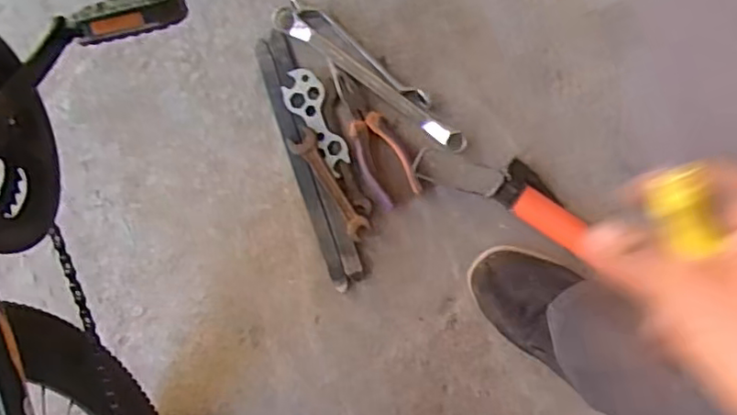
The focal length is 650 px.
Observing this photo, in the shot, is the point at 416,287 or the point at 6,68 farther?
the point at 416,287

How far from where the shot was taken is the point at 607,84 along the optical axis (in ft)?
2.277

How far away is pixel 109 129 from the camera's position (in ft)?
2.315

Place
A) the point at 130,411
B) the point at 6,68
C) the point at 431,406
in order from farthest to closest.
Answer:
the point at 431,406 → the point at 130,411 → the point at 6,68

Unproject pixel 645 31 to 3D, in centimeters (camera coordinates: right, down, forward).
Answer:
(29.0, -18.4, 67.8)

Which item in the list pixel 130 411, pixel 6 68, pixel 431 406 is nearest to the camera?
pixel 6 68

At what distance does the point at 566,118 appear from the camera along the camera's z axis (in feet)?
2.310

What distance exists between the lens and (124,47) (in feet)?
2.247

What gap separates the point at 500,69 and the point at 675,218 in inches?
18.52

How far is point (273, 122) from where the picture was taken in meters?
0.706

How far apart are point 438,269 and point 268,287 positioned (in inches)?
7.51

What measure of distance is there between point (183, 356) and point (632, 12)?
24.03 inches

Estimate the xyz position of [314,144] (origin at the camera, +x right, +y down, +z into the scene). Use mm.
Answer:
(-58, -68, 705)

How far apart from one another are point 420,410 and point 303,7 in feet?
1.501

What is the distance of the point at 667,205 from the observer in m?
0.267

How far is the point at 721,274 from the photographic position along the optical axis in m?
0.239

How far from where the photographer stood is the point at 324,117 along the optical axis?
0.704m

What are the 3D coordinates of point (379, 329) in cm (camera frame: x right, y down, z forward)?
(1.3, 13.6, 72.6)

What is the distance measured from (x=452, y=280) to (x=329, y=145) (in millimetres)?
202

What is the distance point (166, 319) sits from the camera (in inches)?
28.55

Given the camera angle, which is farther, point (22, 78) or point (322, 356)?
point (322, 356)

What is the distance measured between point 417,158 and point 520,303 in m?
0.187

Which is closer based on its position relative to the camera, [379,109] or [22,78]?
[22,78]
